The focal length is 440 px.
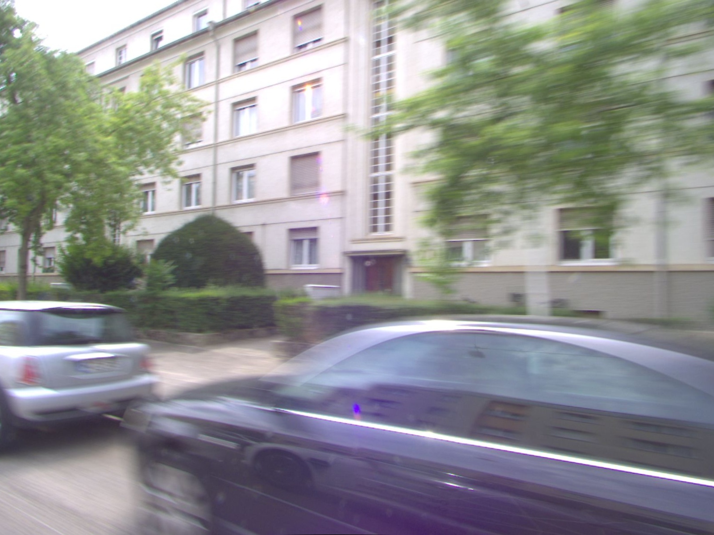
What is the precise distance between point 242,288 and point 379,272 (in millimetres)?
6452

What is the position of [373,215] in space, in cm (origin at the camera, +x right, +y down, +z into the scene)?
(73, -221, 1935)

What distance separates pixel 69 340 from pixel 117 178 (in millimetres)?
9209

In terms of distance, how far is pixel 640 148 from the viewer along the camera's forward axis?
576 cm

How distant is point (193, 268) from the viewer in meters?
12.9

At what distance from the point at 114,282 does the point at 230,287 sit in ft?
25.7

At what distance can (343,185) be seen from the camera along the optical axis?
17.6 meters

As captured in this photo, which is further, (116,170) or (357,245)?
(357,245)

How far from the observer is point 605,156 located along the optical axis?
6.12m

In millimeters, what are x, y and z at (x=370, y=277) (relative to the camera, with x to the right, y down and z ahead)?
(537, 392, 17393)

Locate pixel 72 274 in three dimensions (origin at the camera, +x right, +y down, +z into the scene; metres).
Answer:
(-11.75, 0.28, 17.50)

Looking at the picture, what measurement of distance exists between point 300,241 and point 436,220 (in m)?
12.3

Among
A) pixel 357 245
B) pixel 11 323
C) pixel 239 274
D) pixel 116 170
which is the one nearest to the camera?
pixel 11 323

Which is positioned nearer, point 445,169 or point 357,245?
point 445,169

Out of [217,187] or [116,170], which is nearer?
[116,170]

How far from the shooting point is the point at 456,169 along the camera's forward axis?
6.44 m

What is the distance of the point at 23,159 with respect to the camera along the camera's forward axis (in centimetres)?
1055

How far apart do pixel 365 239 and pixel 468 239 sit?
13.0 ft

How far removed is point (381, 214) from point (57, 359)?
1388 centimetres

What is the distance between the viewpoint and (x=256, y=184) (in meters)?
19.8

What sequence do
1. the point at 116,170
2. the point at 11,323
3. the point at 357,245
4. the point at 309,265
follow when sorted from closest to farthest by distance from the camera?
the point at 11,323 < the point at 116,170 < the point at 357,245 < the point at 309,265

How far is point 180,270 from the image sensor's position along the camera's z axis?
42.4ft

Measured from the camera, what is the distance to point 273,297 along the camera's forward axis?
13.4 meters
